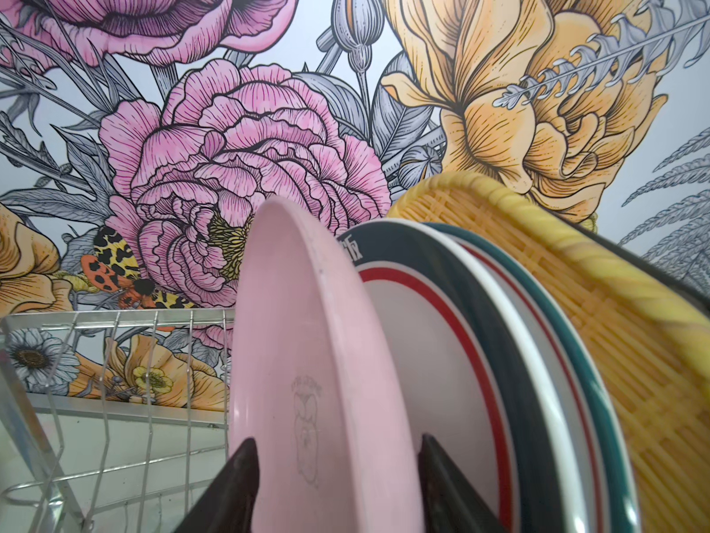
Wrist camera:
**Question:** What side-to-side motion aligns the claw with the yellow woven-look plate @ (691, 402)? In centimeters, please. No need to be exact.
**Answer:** About 10 cm right.

